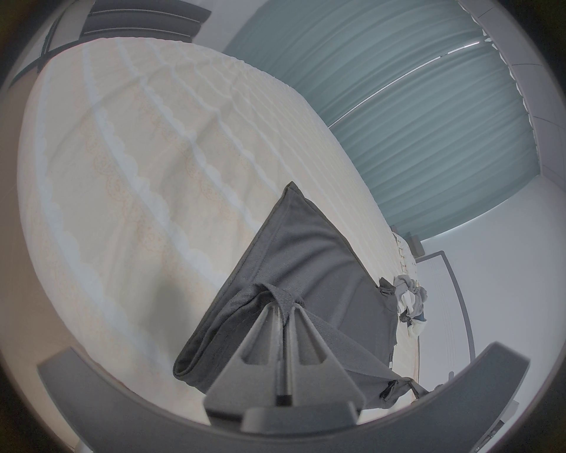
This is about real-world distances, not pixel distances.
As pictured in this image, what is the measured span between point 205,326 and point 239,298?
3.5 cm

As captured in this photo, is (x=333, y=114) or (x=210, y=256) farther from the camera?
(x=333, y=114)

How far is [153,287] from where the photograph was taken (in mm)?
85

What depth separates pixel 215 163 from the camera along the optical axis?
6.58 inches

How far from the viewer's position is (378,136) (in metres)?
1.150

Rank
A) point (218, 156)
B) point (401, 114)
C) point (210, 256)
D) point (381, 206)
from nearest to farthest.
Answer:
point (210, 256) → point (218, 156) → point (401, 114) → point (381, 206)

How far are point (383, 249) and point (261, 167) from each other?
2.363 feet

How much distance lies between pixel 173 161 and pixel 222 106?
174 mm

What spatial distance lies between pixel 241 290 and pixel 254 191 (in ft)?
0.405

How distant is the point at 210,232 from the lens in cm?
13.5

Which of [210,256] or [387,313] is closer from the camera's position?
[210,256]

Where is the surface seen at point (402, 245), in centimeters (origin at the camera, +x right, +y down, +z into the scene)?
(110.6, 17.1, 117.7)

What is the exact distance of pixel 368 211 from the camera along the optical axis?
72.7 centimetres

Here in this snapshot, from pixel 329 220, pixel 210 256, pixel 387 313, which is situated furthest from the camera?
pixel 387 313

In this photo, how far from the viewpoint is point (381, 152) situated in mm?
1219

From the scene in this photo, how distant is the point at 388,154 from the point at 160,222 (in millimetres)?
1712

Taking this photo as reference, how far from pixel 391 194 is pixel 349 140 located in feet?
2.375

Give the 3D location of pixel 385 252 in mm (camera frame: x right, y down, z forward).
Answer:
(518, 130, 678)

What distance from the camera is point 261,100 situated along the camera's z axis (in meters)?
0.352

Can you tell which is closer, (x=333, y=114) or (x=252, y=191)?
(x=252, y=191)

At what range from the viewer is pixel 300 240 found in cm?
21.8

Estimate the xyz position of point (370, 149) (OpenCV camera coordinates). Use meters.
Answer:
(0.852, -0.747, 1.247)

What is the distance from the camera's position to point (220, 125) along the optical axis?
0.194 meters
